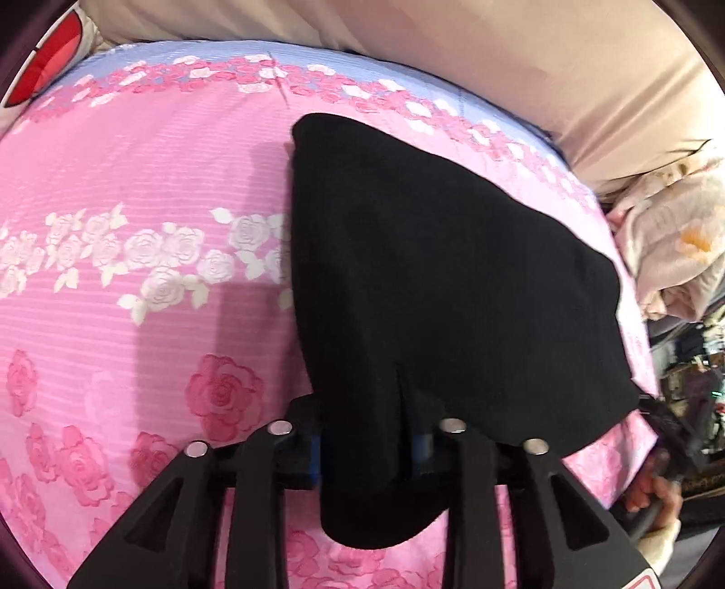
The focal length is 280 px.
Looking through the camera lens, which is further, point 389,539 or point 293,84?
point 293,84

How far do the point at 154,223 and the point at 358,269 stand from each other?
0.124 meters

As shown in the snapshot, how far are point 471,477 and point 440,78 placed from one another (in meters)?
0.554

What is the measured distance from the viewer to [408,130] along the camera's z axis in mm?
262

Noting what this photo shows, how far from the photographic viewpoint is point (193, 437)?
96 mm

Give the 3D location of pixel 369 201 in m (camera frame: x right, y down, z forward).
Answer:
(0.004, -0.060, 0.156)

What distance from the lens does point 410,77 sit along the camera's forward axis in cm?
34.0

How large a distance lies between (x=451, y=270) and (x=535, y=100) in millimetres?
480

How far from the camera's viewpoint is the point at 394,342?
0.132 meters

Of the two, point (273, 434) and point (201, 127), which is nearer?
point (273, 434)

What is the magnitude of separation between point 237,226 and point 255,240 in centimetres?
1.5

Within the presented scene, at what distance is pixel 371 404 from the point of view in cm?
9.4

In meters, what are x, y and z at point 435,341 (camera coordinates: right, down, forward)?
(0.038, 0.019, 0.142)

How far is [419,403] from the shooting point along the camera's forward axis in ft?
0.313

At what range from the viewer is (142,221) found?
122mm

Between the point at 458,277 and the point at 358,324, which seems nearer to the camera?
the point at 358,324

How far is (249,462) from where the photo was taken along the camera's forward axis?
6.3 centimetres

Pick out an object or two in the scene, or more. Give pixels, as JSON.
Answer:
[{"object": "crumpled pale blanket", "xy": [670, 253]}, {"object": "pink rose bedsheet", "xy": [135, 181]}]
